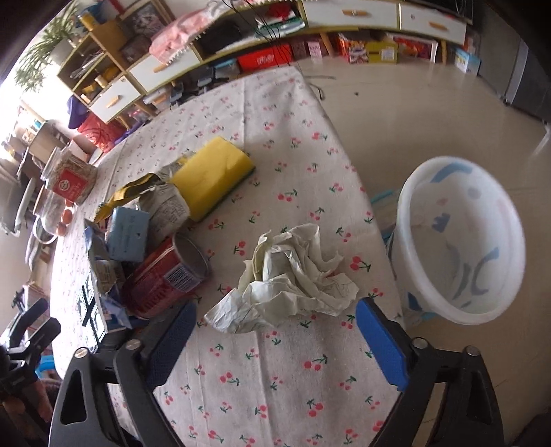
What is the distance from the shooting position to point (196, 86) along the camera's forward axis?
83.5 cm

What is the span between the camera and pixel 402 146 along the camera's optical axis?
53.2 cm

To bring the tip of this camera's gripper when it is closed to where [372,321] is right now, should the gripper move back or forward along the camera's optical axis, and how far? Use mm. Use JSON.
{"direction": "back", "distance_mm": 42}

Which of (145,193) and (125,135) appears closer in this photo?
(145,193)

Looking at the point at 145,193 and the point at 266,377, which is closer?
the point at 266,377

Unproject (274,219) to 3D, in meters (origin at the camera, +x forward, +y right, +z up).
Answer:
(0.197, -0.002, 0.021)

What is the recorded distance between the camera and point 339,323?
15.8 centimetres

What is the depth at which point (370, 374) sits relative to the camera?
0.447 ft

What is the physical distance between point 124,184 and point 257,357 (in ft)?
1.181

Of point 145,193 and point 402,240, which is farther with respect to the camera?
point 145,193

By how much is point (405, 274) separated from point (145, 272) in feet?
0.780

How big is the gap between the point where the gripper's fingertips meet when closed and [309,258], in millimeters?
43

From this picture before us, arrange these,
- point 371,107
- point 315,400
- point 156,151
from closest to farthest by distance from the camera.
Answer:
1. point 315,400
2. point 156,151
3. point 371,107

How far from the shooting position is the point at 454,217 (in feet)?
0.827

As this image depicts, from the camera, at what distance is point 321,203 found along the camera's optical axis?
0.195 meters

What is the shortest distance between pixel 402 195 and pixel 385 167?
429 millimetres

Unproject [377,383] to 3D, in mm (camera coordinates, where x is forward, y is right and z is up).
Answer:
(131, 82, -116)

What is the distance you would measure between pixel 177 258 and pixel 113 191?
0.295 m

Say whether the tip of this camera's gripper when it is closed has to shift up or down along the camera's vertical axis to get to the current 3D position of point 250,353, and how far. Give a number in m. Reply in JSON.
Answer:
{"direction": "down", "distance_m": 0.059}

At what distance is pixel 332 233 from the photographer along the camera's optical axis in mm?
184

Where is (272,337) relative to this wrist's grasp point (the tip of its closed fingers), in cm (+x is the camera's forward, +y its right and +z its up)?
(3.4, -0.4, -4.2)

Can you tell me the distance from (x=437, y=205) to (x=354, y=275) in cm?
22.4

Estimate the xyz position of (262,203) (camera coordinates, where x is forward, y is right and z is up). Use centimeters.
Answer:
(20.6, -1.4, 3.8)

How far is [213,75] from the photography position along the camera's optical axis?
79.3 cm

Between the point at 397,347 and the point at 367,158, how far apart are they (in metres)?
0.607

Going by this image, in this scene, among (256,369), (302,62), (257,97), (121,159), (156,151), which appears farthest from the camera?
(302,62)

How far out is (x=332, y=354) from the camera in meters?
0.150
